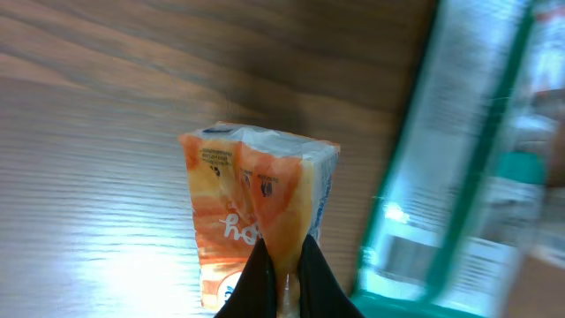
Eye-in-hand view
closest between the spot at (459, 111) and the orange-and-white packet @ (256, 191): The orange-and-white packet @ (256, 191)
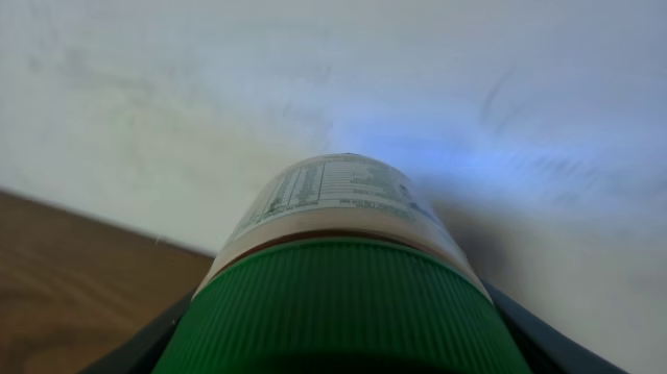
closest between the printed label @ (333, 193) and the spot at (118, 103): The printed label @ (333, 193)
